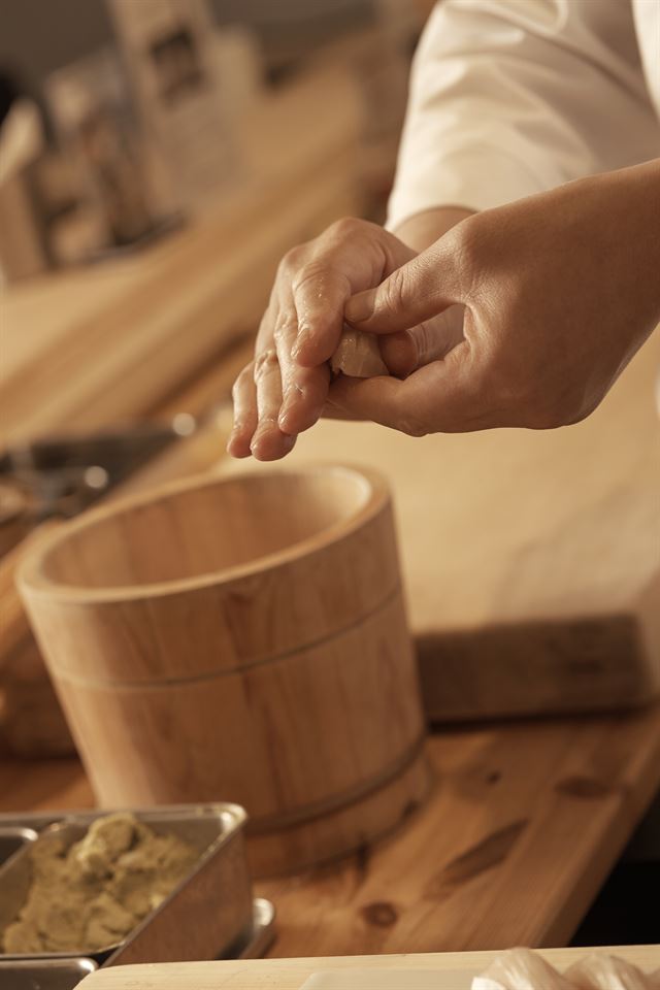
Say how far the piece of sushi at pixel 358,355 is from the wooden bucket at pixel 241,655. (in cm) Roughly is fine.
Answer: 21 cm
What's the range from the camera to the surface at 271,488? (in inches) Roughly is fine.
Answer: 53 in
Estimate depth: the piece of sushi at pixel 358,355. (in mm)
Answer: 1090 mm
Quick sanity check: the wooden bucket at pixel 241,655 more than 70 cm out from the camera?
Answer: yes
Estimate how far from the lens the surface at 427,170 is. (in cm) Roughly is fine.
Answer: 144 cm
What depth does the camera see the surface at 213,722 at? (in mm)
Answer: 1223 mm
